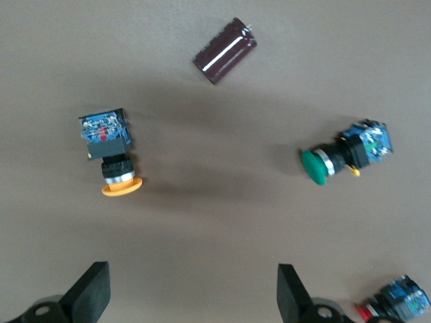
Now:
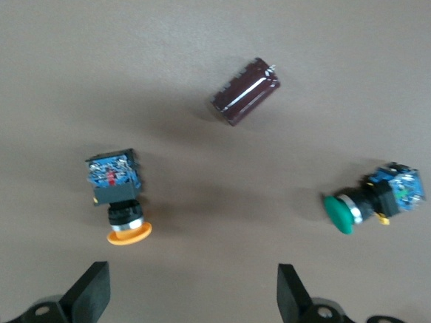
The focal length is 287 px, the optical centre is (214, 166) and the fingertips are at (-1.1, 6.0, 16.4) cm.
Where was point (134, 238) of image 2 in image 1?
[126, 189]
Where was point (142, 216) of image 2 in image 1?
[133, 171]
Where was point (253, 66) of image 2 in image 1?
[231, 26]
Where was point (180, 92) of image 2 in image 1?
[165, 53]
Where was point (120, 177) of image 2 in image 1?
[110, 133]
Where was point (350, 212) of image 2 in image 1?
[324, 165]
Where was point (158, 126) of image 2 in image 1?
[145, 86]
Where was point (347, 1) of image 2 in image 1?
out of view
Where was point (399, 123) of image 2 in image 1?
[370, 81]
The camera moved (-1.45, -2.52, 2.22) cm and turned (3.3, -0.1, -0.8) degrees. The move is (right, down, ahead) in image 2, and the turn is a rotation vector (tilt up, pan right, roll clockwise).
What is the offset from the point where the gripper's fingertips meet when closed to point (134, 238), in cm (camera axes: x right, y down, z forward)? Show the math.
Same point in image 1: (126, 189)
Lens distortion: small
With the camera's turn undone = (126, 189) rotated by (-3.3, 0.1, 0.8) degrees = (126, 204)
Shift in y = 204 - 238 = -34 px
Pixels from centre = 204 - 166 = 38 px
Depth = (focal length × move down - pixels from centre × move ahead) / shift = (287 × (-2.52) - 38 × 2.22) / (-34) = (-723.24 - 84.36) / (-34) = -807.6 / (-34) = 23.8 cm
Right of the camera = (x - centre x) × depth / focal length = (134 - 214) × 23.8 / 287 = -6.6 cm
Down from the camera = (y - centre y) × depth / focal length = (238 - 166) × 23.8 / 287 = 6.0 cm
From the fingertips = (right, down, depth) - fingertips = (-6.6, 6.0, 23.8) - (-1.1, 6.0, 16.4) = (-5.5, 0.0, 7.4) cm
Between the fingers? no
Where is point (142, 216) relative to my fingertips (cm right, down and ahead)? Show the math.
Same point in image 1: (133, 171)
Lens distortion: small
With the camera's turn undone = (133, 171) rotated by (-3.3, 0.1, 0.8) degrees = (133, 186)
Shift in y = 186 - 216 = -30 px
Pixels from centre = 186 - 166 = 20 px
Depth = (focal length × move down - pixels from centre × move ahead) / shift = (287 × (-2.52) - 20 × 2.22) / (-30) = (-723.24 - 44.4) / (-30) = -767.64 / (-30) = 25.6 cm
Right of the camera ≈ -6.5 cm
Down from the camera ≈ 4.6 cm
From the fingertips = (right, down, depth) - fingertips = (-6.5, 4.6, 25.6) - (-1.1, 6.0, 16.4) = (-5.4, -1.4, 9.2) cm
Between the fingers? no
